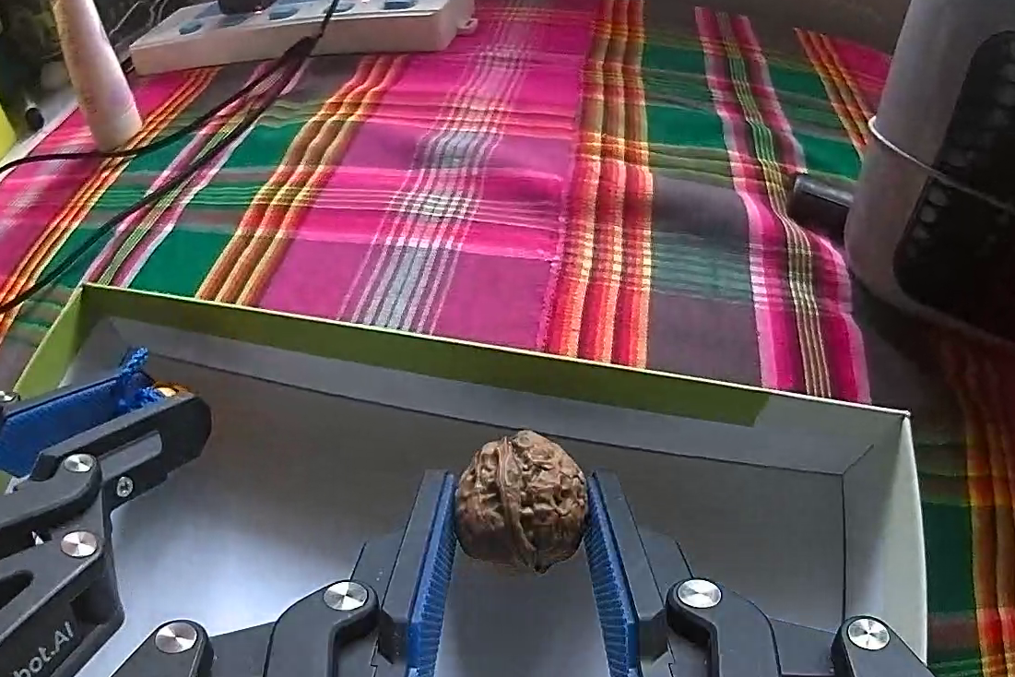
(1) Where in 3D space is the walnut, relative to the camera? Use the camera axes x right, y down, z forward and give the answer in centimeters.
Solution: 0.1, 2.8, 10.6
